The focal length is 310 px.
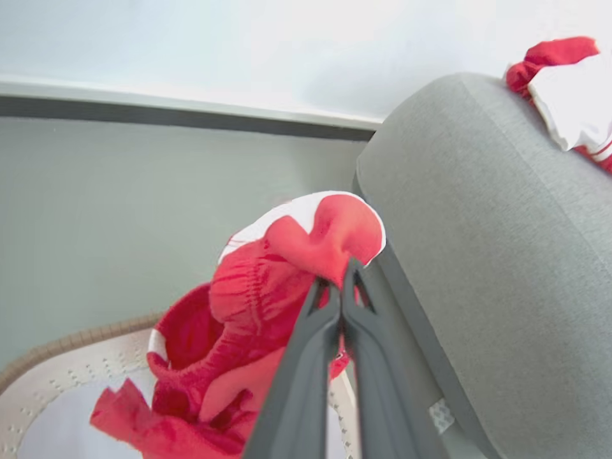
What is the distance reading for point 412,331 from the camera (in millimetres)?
532

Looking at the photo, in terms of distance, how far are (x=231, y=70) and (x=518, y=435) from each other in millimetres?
692

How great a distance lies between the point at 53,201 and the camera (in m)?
0.448

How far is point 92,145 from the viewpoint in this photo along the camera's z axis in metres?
0.521

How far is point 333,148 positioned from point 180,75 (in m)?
0.366

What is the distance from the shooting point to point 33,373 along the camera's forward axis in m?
0.229

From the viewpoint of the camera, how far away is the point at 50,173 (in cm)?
46.9

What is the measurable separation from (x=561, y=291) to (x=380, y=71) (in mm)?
557

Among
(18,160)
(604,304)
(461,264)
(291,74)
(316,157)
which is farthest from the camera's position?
(316,157)

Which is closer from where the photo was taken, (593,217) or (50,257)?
(593,217)

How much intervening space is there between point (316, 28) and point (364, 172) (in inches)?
10.22

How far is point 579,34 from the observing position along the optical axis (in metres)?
0.746

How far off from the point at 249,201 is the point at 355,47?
355 millimetres

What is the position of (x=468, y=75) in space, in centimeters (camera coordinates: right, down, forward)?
(23.3, -22.2, 43.2)

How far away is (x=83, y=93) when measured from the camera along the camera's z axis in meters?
0.495

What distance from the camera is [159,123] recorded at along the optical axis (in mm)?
594

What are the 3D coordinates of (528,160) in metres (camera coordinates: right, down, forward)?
(0.265, -0.083, 0.350)

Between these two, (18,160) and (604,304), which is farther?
(18,160)

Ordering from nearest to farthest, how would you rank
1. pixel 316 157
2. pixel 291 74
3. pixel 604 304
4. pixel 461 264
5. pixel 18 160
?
pixel 604 304 → pixel 461 264 → pixel 18 160 → pixel 291 74 → pixel 316 157

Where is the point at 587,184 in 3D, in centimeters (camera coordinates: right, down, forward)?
(33.3, -5.4, 33.5)

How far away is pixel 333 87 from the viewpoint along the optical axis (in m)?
0.665

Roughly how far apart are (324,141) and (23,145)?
0.556m

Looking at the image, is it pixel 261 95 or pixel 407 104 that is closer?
pixel 407 104
